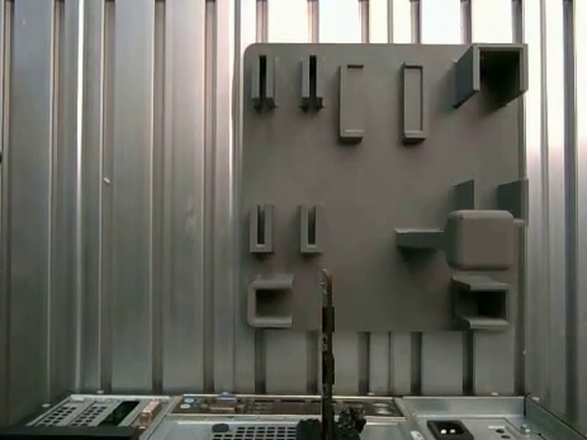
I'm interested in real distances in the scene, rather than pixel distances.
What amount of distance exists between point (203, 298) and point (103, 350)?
0.09m

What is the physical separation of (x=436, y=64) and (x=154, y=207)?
24.0cm

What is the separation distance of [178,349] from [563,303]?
295 mm

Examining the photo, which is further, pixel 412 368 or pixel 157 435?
pixel 412 368

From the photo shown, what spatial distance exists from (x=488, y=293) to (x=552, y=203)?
9.3 centimetres

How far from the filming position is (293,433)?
0.30m

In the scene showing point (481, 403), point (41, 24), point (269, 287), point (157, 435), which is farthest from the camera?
point (41, 24)

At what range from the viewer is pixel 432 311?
0.38 metres

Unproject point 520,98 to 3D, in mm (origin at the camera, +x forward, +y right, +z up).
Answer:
(382, 172, 92)

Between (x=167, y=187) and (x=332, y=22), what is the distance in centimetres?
17.9

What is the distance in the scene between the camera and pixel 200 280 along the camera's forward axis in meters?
0.38

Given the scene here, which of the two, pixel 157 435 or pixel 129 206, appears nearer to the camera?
pixel 157 435

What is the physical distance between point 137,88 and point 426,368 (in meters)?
0.31

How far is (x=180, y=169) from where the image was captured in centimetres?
38.6

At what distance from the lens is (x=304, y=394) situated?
1.227 ft

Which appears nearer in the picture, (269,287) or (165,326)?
(269,287)

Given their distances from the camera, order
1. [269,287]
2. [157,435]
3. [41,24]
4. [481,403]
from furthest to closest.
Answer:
[41,24] > [481,403] > [269,287] > [157,435]

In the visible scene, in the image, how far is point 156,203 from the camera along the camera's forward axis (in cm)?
38.5

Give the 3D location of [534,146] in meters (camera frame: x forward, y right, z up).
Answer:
(0.384, 0.184, 0.056)

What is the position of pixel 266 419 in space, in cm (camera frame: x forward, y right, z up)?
(32.4, -1.7, -13.0)

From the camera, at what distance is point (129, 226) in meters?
0.39

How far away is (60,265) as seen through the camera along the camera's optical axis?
1.263 ft

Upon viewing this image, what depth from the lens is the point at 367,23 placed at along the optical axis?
0.39m
